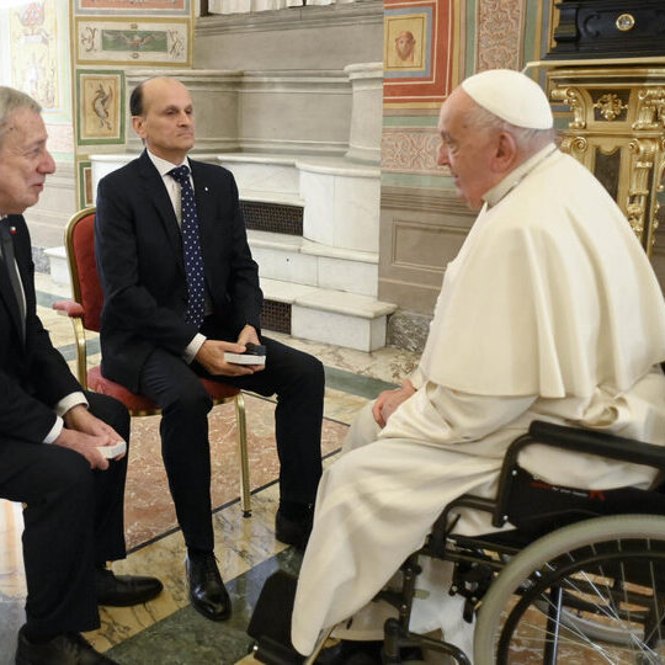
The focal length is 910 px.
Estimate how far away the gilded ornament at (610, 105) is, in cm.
345.1
